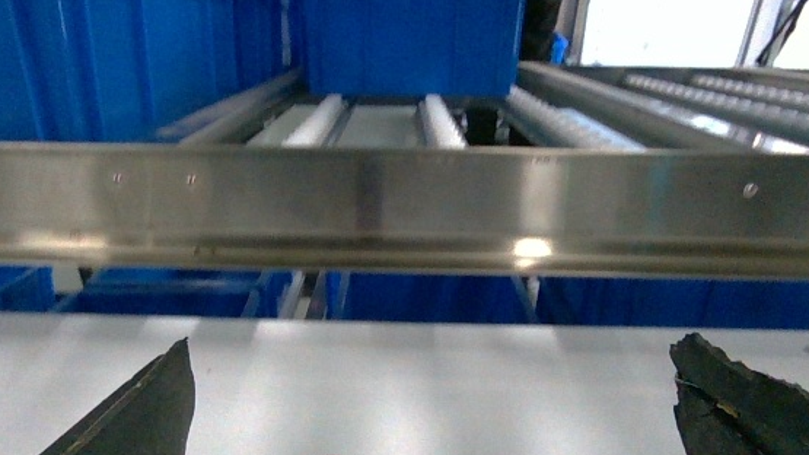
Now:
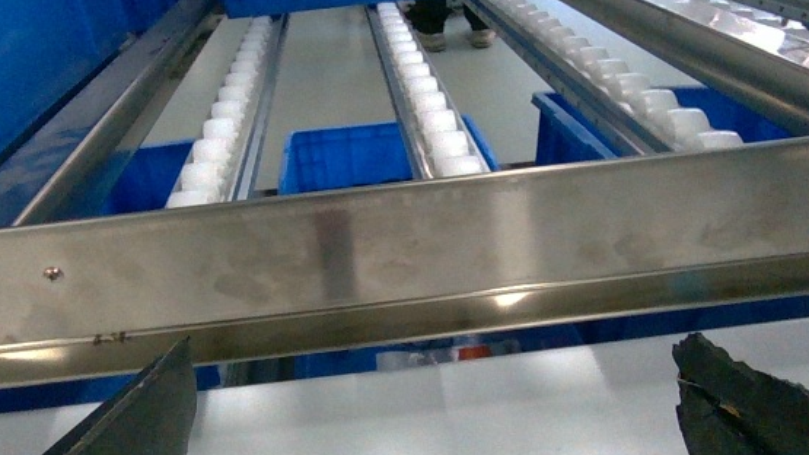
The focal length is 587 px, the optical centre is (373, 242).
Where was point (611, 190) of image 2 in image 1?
[550, 169]
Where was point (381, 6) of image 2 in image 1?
[428, 98]
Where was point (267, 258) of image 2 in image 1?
[326, 188]
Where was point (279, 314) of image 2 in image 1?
[326, 233]
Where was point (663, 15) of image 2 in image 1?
[638, 112]
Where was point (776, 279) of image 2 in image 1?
[672, 256]
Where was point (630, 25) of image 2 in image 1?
[618, 123]
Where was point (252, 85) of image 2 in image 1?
[324, 129]
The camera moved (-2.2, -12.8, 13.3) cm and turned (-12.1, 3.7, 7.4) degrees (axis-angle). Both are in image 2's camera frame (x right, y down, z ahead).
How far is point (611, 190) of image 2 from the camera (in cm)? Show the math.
Same point in image 1: (550, 169)
Lens distortion: small
With the camera's turn undone = (550, 169) rotated by (12.1, -3.7, -7.4) degrees = (498, 19)
Parallax in y = 19 − 190 = -171 px
Pixels from centre = 19 − 242 = -223 px
Depth = (focal length × move down − pixels from centre × move ahead) / parallax = (587 × (-12.8) − (-223) × 13.3) / (-171) = (-7513.6 − (-2965.9)) / (-171) = -4547.7 / (-171) = 26.6 cm
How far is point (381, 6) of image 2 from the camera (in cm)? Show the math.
Same point in image 1: (428, 98)
Lens distortion: small
With the camera's turn undone = (428, 98) rotated by (12.1, -3.7, -7.4) degrees = (364, -46)
Parallax in y = -46 − 6 = -52 px
Pixels from centre = -46 − 242 = -288 px
Depth = (focal length × move down − pixels from centre × move ahead) / parallax = (587 × (-12.8) − (-288) × 13.3) / (-52) = (-7513.6 − (-3830.4)) / (-52) = -3683.2 / (-52) = 70.8 cm
